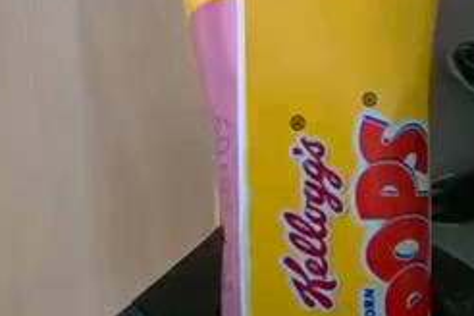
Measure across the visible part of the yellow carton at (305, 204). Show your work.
Real size ≈ 2.5 cm
Edges: (220, 203), (428, 206)
Apparent size = sqrt((428 - 220)^2 + (206 - 203)^2) = 208 px
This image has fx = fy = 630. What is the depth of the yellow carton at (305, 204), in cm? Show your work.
Depth = focal length * real size / apparent size = 630 * 2.5 / 208 = 7.6 cm
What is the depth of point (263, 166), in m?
0.072
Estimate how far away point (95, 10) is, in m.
0.255
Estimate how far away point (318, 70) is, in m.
0.073
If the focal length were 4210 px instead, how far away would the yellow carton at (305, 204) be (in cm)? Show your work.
Depth = focal length * real size / apparent size = 4210 * 2.5 / 208 = 50.6 cm
